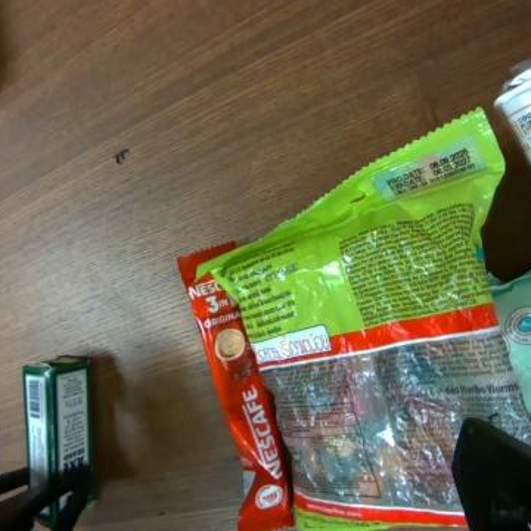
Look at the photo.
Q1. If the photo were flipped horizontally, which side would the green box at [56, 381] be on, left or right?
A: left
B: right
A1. B: right

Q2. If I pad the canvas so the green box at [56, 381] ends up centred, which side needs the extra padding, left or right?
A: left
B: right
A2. A: left

